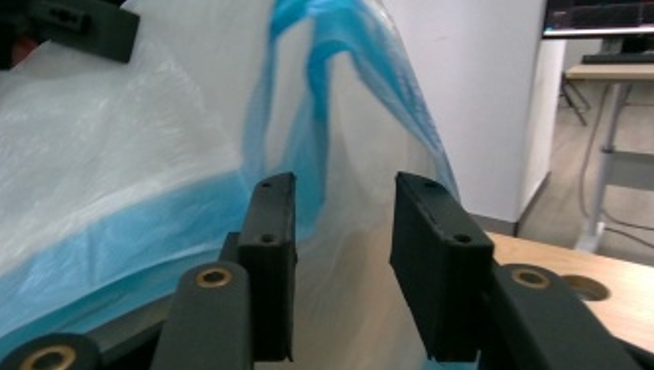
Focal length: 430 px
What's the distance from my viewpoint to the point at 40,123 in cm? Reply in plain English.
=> Depth: 18.1 cm.
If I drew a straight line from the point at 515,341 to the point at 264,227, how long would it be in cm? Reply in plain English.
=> roughly 4.5 cm
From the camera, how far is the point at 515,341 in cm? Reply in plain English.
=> 6.2 cm.
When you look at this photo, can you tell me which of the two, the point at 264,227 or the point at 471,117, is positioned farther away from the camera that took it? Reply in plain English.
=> The point at 471,117 is further away.
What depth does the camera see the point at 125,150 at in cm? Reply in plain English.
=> Somewhere near 17.0 cm.
